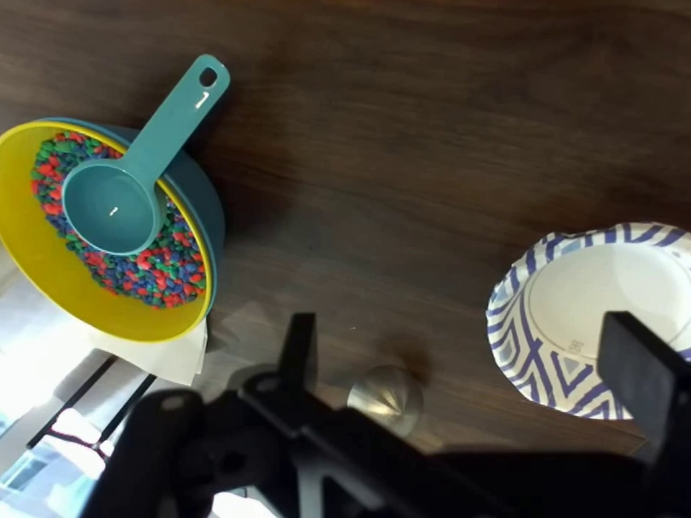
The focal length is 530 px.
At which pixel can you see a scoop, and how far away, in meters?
(151, 155), 0.311 meters

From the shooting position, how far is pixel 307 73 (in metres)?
0.332

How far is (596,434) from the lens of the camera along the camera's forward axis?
412mm

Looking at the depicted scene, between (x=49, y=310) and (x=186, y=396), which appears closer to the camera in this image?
(x=186, y=396)

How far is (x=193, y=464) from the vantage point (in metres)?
0.102

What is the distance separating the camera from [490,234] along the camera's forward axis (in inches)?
13.76

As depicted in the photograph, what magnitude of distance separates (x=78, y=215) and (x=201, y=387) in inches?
10.30

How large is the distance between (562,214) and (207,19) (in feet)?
0.831

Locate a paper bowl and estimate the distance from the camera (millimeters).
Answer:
[596,288], 338 millimeters

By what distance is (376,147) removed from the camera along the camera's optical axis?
343 mm

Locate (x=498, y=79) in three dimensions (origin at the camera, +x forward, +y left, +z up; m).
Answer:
(0.297, -0.087, 0.102)

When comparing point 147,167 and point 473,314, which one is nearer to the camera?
point 147,167

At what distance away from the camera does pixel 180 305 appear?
1.352 feet

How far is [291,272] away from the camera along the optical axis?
42.4 cm

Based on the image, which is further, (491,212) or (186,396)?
(491,212)

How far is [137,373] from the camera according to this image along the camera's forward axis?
574mm

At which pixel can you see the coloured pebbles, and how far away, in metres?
(161, 280), 0.399 metres

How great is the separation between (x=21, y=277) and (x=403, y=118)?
44.9 centimetres

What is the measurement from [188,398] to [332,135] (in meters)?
0.266

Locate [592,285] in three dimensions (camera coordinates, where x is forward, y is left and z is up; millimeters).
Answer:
(338, -160, -17)
